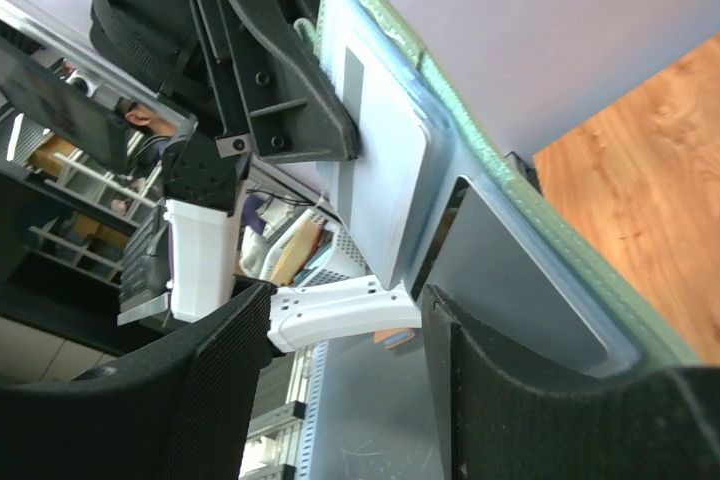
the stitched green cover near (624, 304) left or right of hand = Right
